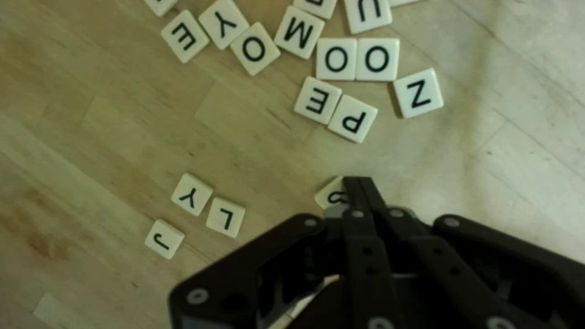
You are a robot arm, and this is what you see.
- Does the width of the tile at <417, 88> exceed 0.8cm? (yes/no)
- yes
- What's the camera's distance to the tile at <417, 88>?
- It's roughly 15.6cm from the lens.
